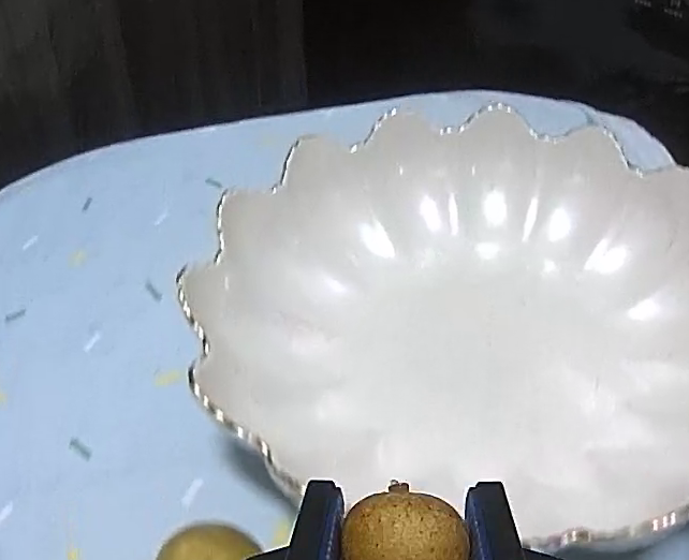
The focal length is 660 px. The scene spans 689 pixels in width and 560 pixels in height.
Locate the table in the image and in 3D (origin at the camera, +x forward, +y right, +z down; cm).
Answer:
(2, 463), at (29.6, -17.7, 9.0)

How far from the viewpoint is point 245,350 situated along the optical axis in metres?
0.307

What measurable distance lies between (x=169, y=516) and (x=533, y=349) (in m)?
0.201

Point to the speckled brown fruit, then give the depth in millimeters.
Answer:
(405, 546), 101 millimeters

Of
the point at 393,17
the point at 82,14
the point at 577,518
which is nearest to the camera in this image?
the point at 577,518

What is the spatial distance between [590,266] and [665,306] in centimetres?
5.2

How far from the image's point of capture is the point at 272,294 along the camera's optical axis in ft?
1.131

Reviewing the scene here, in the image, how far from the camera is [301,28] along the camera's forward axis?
768 millimetres

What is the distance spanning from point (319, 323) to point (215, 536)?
0.475 feet

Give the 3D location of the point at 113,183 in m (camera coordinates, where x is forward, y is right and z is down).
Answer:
(0.478, -0.176, -0.074)

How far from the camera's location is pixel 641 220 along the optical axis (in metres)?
0.355

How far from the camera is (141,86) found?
0.671m

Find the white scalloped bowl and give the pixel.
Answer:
(487, 345)

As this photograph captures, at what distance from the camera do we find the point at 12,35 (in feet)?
1.715

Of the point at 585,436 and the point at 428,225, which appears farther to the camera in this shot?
the point at 428,225

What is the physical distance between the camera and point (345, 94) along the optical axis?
789mm

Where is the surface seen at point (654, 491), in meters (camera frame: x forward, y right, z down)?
(0.242, 0.128, 0.087)

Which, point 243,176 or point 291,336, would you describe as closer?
point 291,336

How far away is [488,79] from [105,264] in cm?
42.6

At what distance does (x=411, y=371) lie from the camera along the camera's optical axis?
12.91 inches
